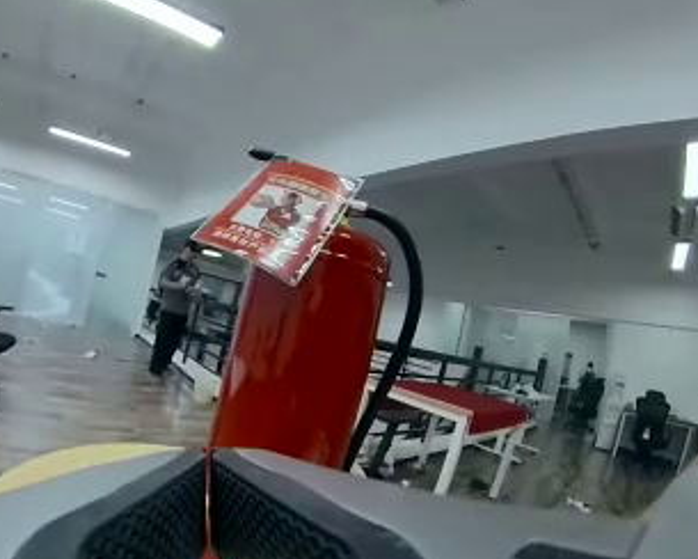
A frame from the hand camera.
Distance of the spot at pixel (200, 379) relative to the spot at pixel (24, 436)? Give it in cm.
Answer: My estimate is 204.3 cm.
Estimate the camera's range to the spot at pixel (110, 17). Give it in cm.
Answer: It's roughly 248.4 cm from the lens.
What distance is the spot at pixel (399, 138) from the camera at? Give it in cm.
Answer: Roughly 252.0 cm from the viewpoint.
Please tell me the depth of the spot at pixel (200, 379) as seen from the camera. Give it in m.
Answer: Close to 3.277 m.
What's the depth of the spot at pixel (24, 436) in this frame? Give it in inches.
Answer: That's 49.3 in.
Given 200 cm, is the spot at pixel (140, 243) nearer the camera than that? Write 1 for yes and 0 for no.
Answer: 0
